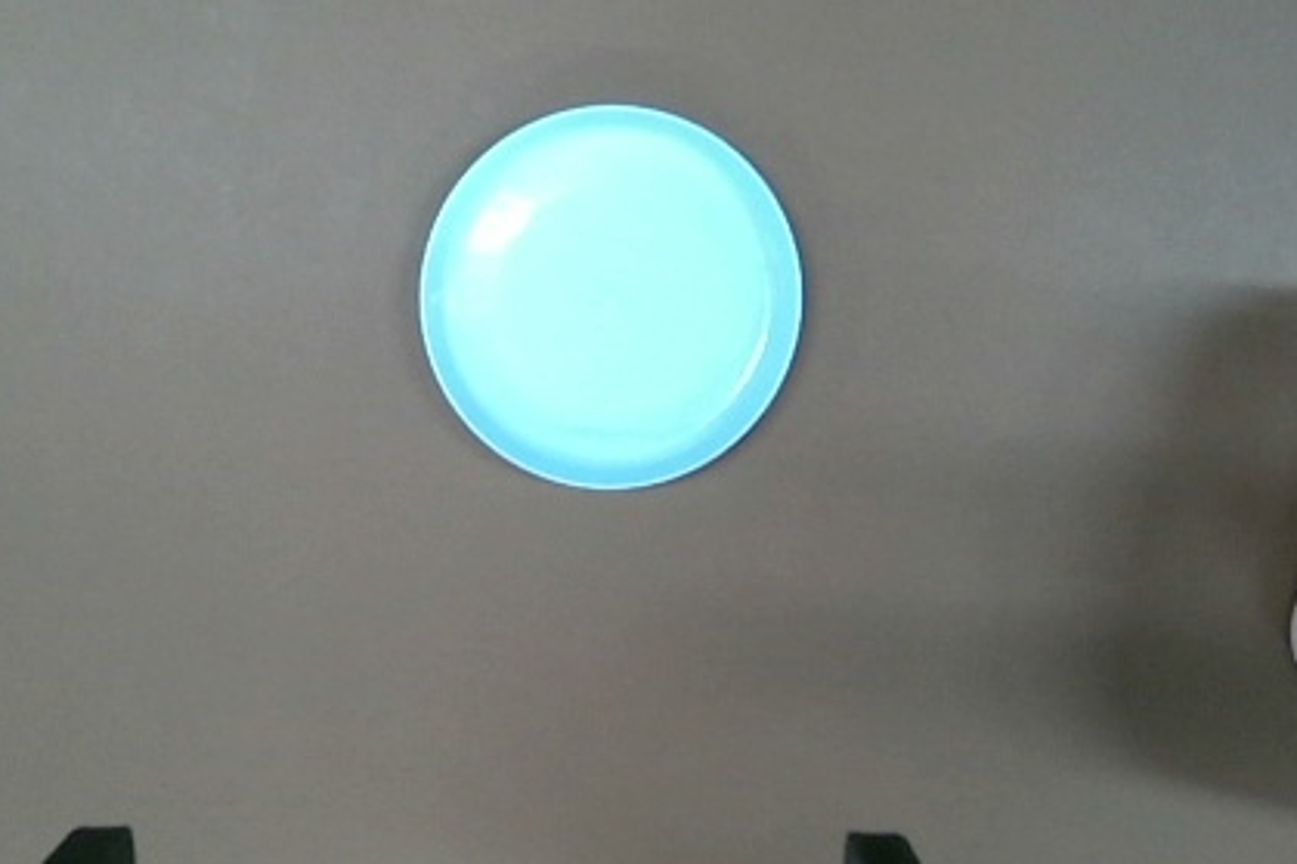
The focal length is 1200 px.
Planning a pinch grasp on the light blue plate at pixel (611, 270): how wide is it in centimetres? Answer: Approximately 18.5 cm.
